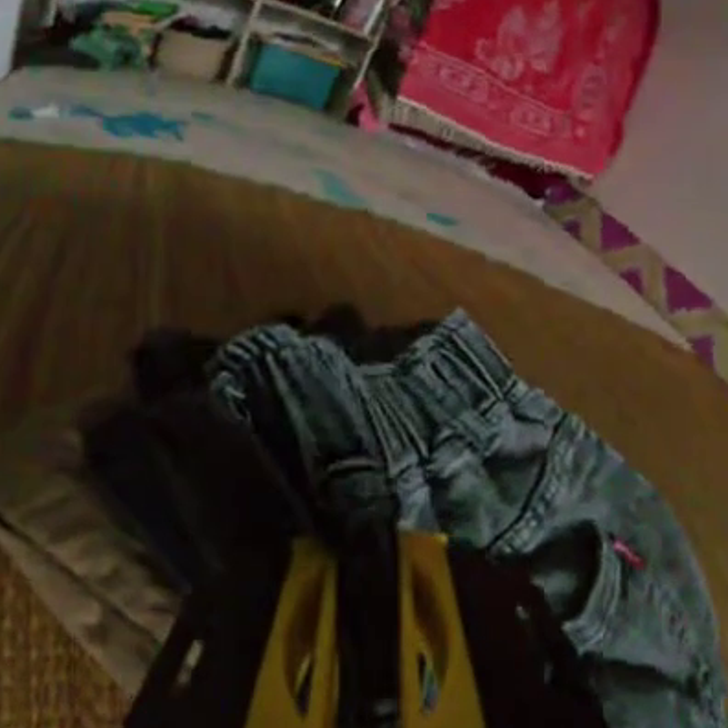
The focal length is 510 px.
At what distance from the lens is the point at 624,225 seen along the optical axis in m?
2.020

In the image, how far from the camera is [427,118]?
198.4 centimetres

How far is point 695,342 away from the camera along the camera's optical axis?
1.685 metres

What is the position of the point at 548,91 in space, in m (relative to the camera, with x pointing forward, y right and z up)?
(1.980, 0.719, 1.156)

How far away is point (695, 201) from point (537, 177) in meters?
0.683

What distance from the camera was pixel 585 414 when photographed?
69.9 centimetres

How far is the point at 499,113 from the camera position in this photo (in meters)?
1.991

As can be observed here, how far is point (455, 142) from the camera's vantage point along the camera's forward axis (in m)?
2.064

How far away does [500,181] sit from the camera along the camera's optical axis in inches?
86.37

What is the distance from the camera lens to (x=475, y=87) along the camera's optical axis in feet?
6.350

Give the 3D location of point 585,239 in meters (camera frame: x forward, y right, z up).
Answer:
(2.148, 0.927, 0.573)

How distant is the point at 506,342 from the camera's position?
766mm

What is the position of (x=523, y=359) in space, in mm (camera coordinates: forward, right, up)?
(746, 229, 14)
